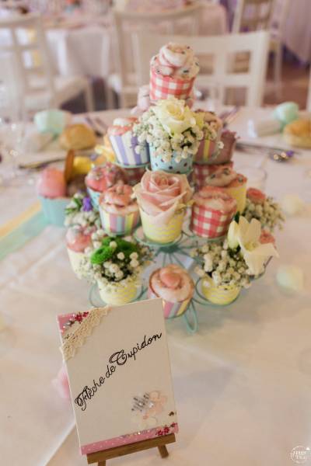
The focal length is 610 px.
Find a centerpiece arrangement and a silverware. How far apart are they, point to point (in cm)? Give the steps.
Centerpiece arrangement: pixel (171, 201), depth ~ 71.4 cm
Silverware: pixel (264, 148), depth ~ 119.5 cm
Difference in the image plane ~ 23.3 cm
Depth difference = 119.5 - 71.4 = 48.1 cm
Straight-line distance = sqrt(difference in the image plane**2 + depth difference**2) = sqrt(23.3**2 + 48.1**2) = 53.4 cm
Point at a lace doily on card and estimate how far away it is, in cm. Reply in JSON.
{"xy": [82, 332], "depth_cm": 61.5}
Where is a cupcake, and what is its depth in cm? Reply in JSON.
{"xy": [162, 204], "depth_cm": 71.8}
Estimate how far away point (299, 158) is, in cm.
117.5
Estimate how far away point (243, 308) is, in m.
0.820
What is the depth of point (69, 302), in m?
0.841
